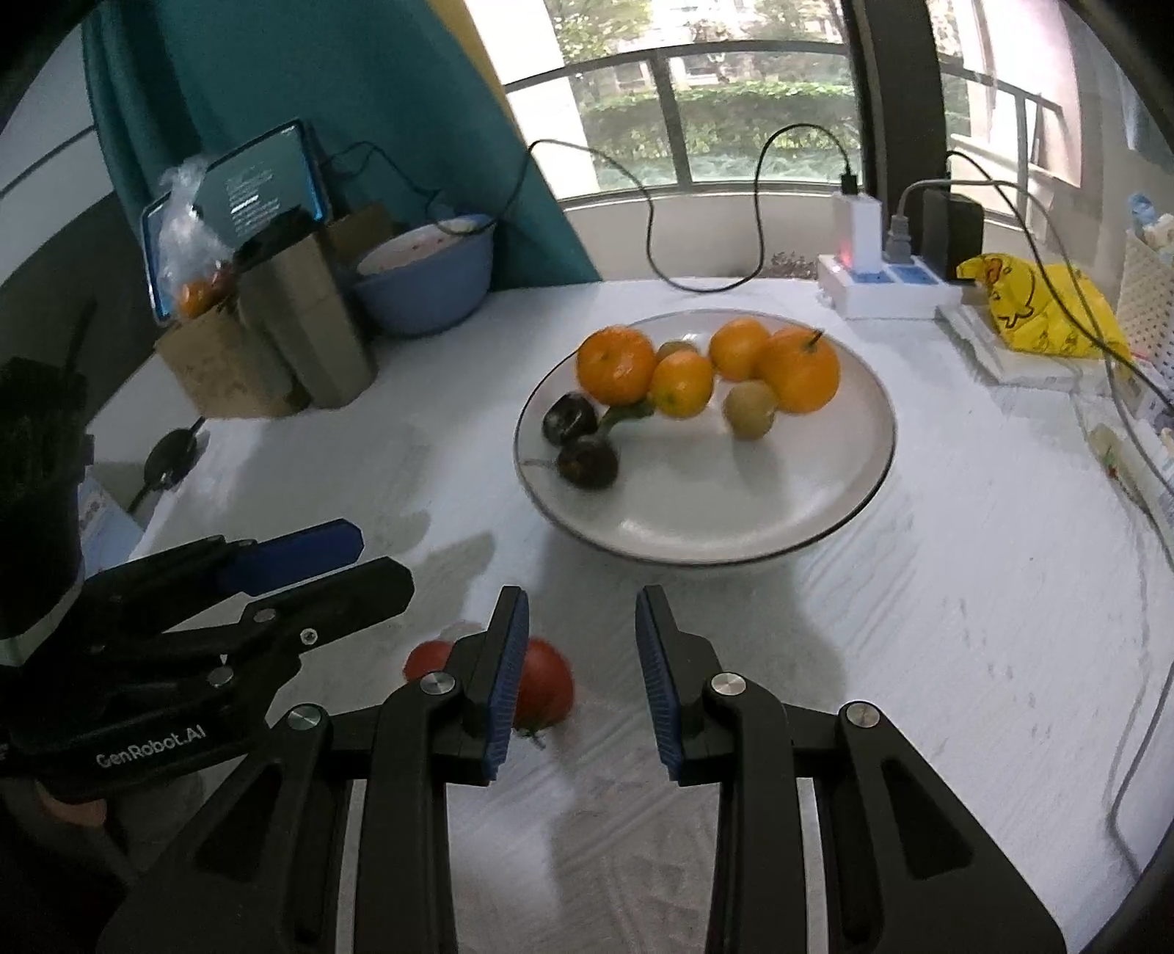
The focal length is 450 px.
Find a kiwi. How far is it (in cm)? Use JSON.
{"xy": [749, 408], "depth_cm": 19.0}
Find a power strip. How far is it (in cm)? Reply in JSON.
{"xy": [888, 282], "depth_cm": 24.3}
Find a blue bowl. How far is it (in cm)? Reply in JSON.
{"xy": [425, 282], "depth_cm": 33.3}
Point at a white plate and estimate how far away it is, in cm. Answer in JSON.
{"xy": [843, 470], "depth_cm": 17.2}
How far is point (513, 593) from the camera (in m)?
0.11
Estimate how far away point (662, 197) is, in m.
1.51
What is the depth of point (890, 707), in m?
0.11
